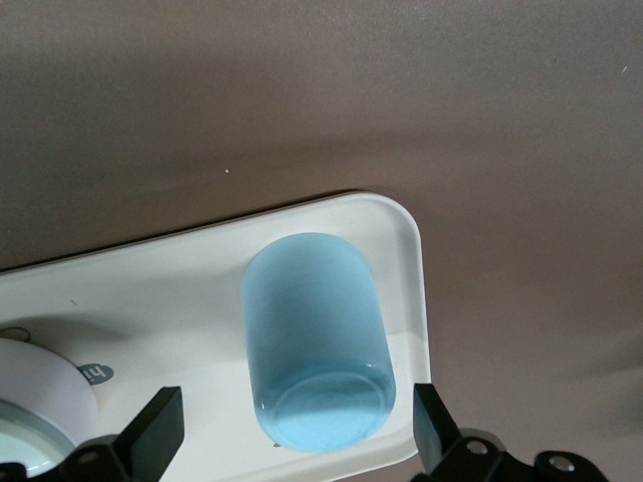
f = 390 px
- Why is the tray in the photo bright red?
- The tray isn't red; it is white.
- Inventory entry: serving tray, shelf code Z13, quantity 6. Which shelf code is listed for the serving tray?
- Shelf code Z13
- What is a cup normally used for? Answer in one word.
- Drinking
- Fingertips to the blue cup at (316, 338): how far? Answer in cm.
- Distance is 3.4 centimeters.
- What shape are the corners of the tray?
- The tray's visible corners are rounded.
